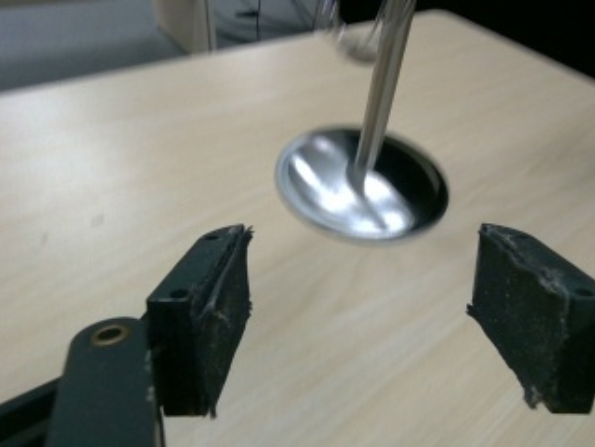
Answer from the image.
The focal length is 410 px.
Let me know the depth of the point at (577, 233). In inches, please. 12.5
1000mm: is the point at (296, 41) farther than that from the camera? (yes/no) no
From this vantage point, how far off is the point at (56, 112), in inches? 15.2
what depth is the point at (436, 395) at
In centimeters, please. 21.9
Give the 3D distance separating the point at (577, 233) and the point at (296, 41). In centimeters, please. 40.5
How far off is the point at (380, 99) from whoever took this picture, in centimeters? 29.1
